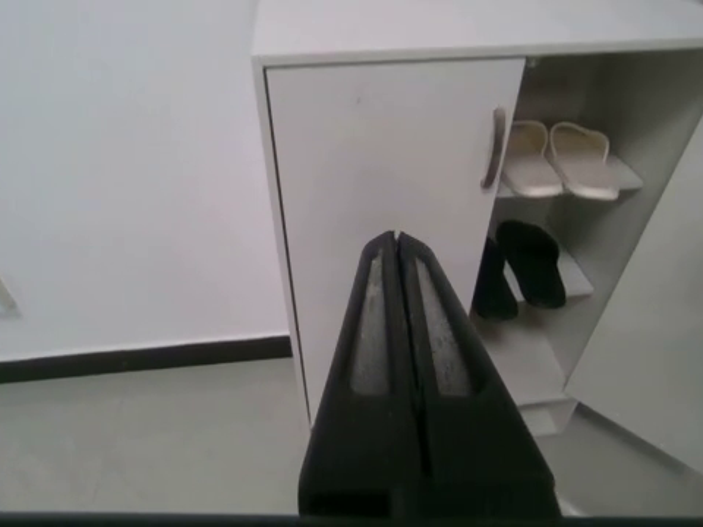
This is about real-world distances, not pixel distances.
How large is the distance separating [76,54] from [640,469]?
1.221 meters

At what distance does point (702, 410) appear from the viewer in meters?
0.710

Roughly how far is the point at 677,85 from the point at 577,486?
737 millimetres

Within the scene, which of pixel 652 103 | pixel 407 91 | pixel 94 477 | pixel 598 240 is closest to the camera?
pixel 407 91

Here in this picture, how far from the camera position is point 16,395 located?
104.8 centimetres

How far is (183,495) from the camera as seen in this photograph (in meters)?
0.898

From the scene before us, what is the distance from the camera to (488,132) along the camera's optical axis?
1.629 feet

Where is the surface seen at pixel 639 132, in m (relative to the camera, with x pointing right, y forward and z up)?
(0.400, 0.655, 0.182)

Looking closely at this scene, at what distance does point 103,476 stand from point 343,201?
78.9 cm

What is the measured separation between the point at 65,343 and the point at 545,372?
39.18 inches

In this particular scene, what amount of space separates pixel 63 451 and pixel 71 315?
27.7 cm

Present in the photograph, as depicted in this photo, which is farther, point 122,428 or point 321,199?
point 122,428

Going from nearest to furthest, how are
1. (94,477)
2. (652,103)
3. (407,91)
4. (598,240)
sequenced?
(407,91), (652,103), (598,240), (94,477)

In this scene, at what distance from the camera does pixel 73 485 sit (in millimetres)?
914

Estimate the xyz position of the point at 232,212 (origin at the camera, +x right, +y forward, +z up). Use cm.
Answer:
(-21.1, 84.9, 8.9)

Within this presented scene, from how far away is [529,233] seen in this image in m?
0.866

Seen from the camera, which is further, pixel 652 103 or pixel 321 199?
pixel 652 103

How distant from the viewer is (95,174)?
77.3 centimetres

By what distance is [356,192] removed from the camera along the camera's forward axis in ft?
1.698

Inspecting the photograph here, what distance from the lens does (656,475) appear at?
932 millimetres

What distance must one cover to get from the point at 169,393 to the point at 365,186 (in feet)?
2.536

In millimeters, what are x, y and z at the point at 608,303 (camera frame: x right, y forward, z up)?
(395, 723, -62)
